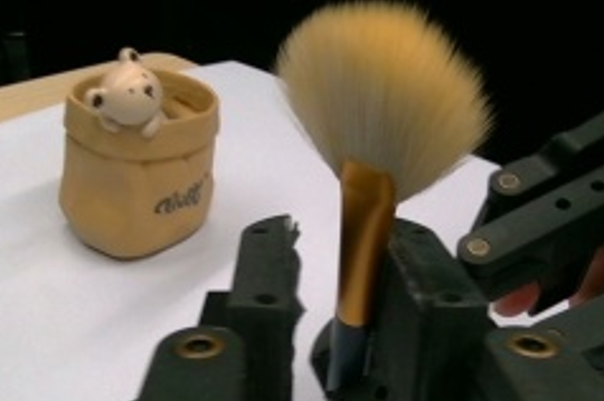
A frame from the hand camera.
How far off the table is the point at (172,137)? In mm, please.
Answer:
70 millimetres.
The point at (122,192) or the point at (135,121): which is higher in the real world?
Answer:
The point at (135,121).
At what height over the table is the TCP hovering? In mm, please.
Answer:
128 millimetres.
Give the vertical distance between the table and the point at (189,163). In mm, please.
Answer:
53 millimetres.
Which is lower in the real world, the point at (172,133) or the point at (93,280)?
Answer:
The point at (93,280).
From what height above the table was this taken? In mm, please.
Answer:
196 millimetres.
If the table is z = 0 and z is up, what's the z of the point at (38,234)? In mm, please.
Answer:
0 millimetres.
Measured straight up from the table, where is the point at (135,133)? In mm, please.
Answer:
75 millimetres.
